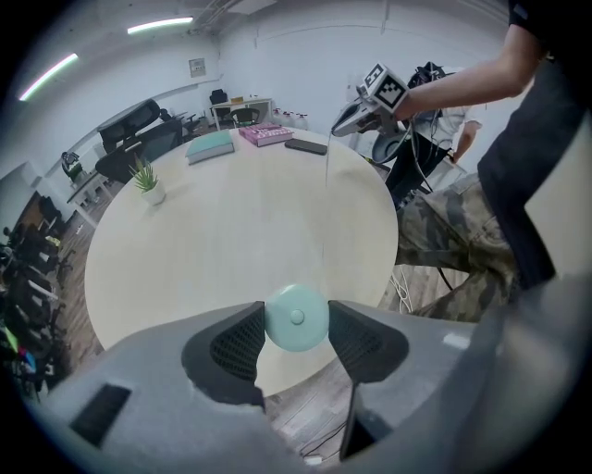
Query: How long would a straight line from the round pale-green tape measure at (296, 318) to pixel (324, 116) be?
1. 140.0 cm 2. 287.6 cm
Result: 2
Query: Compared to pixel (318, 289), how much farther from the lens is pixel (286, 246)?
1. 3.8 cm 2. 16.7 cm 3. 8.0 cm
Result: 1
Query: Give me the range from the camera to the round pale-green tape measure at (296, 318).
1. 21.4 cm 2. 10.9 cm 3. 42.1 cm 4. 5.5 cm
Result: 2
Query: Compared with pixel (276, 192), is pixel (317, 124) closer to the camera?
1. Yes 2. No
Result: 2
Query: Tell me if pixel (350, 221) is nearer to the camera than 10 cm.
1. Yes 2. No
Result: 2
Query: How far does pixel (324, 116) lie from the point of view of this shot?
1. 105.6 cm 2. 379.1 cm 3. 200.1 cm
Result: 3
Query: How far into the scene is pixel (249, 263), counting from the camera?
1. 53.9 cm 2. 88.4 cm 3. 20.1 cm 4. 32.9 cm
Result: 3
Query: Give an estimate of the distance between pixel (276, 192) and pixel (318, 289).
1. 6.3 cm 2. 21.8 cm 3. 11.7 cm
Result: 2
